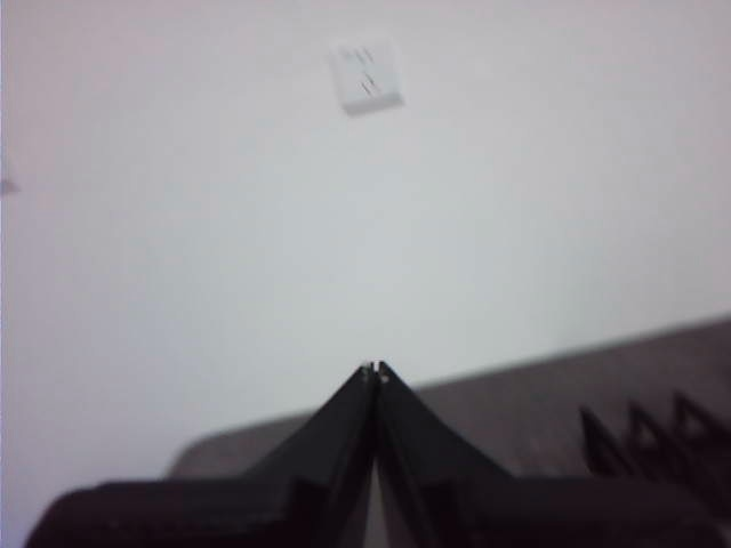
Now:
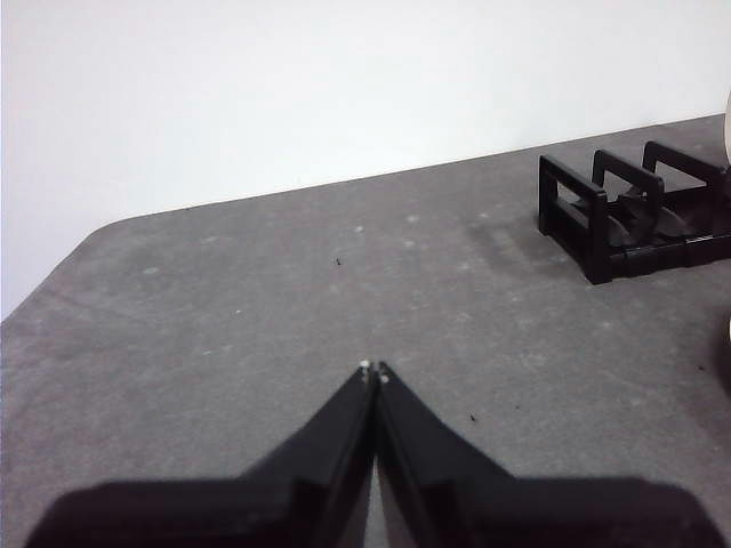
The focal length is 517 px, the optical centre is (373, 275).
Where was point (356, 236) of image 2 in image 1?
hidden
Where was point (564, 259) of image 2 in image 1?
hidden
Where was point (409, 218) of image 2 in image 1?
hidden
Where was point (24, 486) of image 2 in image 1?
out of view
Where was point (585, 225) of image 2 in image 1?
hidden
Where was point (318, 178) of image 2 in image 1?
hidden
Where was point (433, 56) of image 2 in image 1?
[477, 285]
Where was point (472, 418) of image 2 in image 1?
out of view
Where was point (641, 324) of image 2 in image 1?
out of view
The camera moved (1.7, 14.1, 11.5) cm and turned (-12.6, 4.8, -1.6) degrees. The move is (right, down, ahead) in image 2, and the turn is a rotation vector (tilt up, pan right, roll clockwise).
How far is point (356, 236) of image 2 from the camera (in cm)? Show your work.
Same point in image 1: hidden, so can't triangulate
Depth ≈ 59.2 cm
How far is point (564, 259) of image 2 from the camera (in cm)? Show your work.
Same point in image 1: hidden, so can't triangulate
Depth ≈ 47.7 cm
